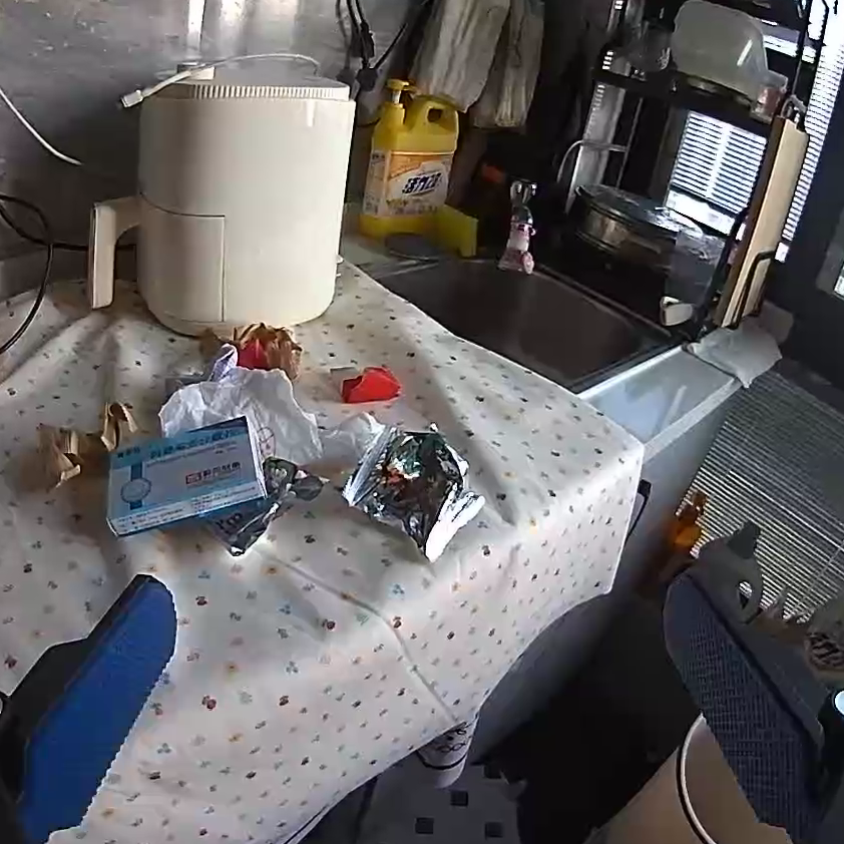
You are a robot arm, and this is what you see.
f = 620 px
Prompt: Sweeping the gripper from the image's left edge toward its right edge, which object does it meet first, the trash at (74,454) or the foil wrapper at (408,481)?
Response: the trash

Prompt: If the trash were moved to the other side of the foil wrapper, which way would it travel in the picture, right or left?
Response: right

